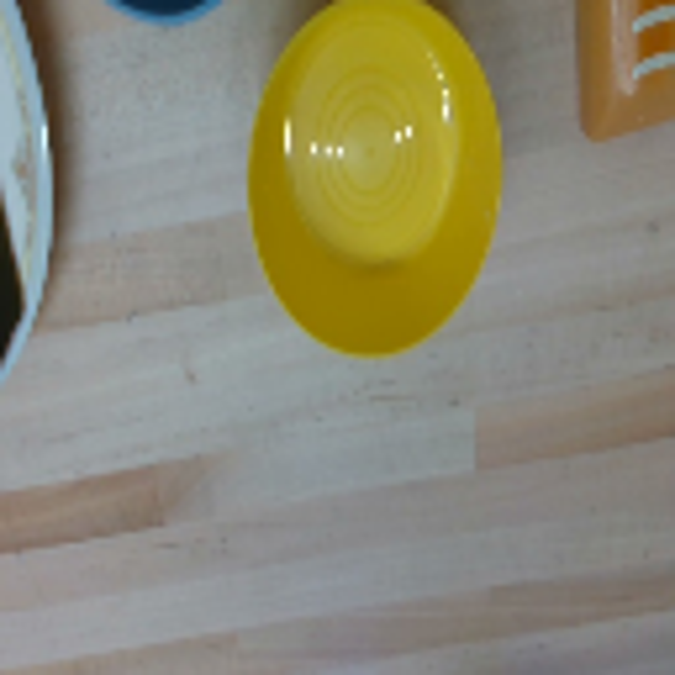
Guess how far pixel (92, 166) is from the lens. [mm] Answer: 351
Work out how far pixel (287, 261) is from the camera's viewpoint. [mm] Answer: 340
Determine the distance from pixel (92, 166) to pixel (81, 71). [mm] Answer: 36
